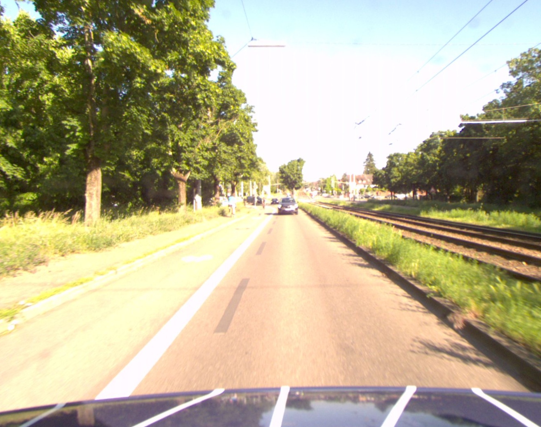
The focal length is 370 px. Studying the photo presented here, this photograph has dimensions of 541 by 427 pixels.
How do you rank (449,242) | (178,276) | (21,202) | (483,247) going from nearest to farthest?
(178,276)
(483,247)
(449,242)
(21,202)

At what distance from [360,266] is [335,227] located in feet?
26.9

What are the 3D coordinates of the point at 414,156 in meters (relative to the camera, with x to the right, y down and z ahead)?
(27.44, -10.79, 69.34)

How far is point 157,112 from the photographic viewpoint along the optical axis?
1507 centimetres

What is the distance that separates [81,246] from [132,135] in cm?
383

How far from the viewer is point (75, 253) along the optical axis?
32.4 feet

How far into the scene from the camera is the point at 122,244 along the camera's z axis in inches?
478

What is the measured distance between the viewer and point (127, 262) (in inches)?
381

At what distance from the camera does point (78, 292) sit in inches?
266

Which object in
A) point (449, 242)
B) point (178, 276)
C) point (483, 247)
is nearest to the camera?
point (178, 276)

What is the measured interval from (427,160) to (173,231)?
2121 inches

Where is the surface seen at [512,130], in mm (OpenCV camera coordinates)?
(21838, -7463, 32403)

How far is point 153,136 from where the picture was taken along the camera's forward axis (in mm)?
14928

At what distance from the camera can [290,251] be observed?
11481mm

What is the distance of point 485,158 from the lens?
38782 mm

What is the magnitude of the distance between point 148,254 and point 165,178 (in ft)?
71.9

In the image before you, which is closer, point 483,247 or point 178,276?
point 178,276

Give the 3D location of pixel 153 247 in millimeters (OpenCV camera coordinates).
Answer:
(-3781, 1073, 12312)

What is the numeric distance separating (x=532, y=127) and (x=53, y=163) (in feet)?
120

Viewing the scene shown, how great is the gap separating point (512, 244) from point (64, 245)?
1311cm

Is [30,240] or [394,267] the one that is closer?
[394,267]

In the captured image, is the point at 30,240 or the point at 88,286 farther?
the point at 30,240

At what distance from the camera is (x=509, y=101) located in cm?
3249
